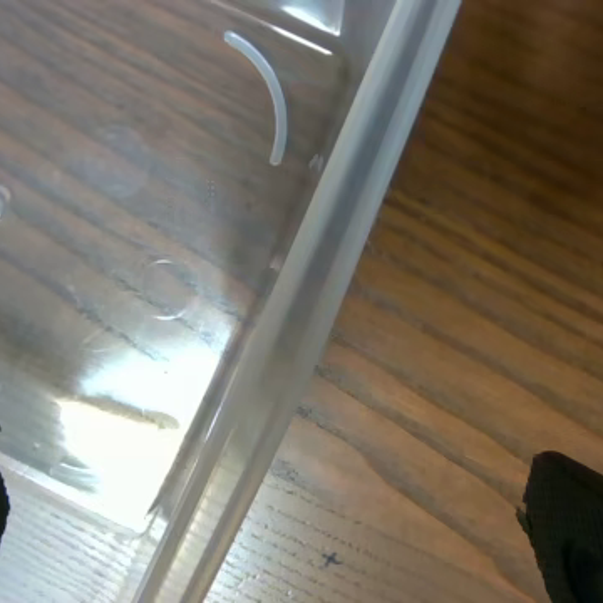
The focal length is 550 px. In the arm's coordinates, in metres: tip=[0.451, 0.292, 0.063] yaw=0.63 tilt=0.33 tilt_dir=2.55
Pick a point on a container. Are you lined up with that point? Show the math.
Container: at (57, 185)
Where the gripper would land: (288, 387)
Gap right in the image: about -0.071 m
Gap up in the image: about 0.060 m
Image right, in the arm's axes = (cos(yaw), sin(yaw)) = (cos(0.63), sin(0.63)) = (0.808, 0.589)
Image up, in the arm's axes = (-sin(yaw), cos(yaw)) = (-0.589, 0.808)
Move = gap right * image right + gap up * image up = -0.071 * (0.808, 0.589) + 0.060 * (-0.589, 0.808) = (-0.093, 0.007) m
New position = tip + move = (0.451, 0.292) + (-0.093, 0.007) = (0.358, 0.299) m
Distance to move = sqrt((-0.093)^2 + 0.007^2) = 0.093 m
Lined up (within 0.02 m)? 0.093 >= 0.02, so no
